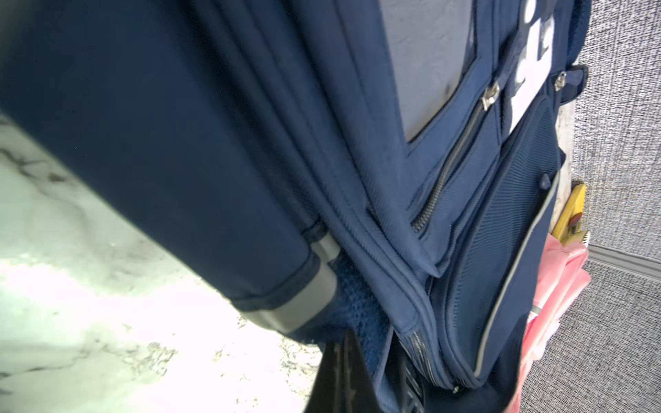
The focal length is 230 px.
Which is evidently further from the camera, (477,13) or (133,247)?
(477,13)

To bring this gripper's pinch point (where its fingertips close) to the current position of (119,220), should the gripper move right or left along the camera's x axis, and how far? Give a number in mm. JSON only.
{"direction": "left", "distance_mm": 81}

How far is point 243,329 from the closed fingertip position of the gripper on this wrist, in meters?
0.063

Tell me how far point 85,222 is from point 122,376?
0.221ft

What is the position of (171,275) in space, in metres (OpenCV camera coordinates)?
(-0.072, 0.028, 0.102)

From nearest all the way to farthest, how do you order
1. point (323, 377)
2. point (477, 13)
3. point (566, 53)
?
point (323, 377)
point (477, 13)
point (566, 53)

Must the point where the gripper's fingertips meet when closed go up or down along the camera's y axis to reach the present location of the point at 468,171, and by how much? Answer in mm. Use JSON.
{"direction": "up", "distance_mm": 71}

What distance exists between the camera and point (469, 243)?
0.490 ft

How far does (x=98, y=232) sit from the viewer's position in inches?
3.32

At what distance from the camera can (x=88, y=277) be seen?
86 mm

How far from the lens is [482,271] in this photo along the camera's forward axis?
16.6 cm

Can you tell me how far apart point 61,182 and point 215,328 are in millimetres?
85

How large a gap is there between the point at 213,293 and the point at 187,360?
35 mm

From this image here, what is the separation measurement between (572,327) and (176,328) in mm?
996

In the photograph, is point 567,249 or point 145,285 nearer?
point 145,285

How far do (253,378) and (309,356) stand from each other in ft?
0.133

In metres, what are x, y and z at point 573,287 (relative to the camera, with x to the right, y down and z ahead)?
(0.349, 0.110, 0.336)

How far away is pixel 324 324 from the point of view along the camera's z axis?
91 millimetres

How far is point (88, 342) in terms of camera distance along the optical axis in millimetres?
91

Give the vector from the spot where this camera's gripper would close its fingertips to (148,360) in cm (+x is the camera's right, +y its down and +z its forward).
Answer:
(-8.5, 1.5, 1.0)

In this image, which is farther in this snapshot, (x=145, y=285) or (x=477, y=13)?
(x=477, y=13)

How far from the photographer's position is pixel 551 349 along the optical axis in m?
0.676

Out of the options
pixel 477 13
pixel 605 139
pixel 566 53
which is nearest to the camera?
pixel 477 13

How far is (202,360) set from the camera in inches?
4.74

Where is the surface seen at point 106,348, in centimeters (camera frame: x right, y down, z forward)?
(-9.4, 5.4, 9.5)

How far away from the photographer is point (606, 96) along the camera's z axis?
0.404m

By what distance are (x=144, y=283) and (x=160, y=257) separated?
0.039 feet
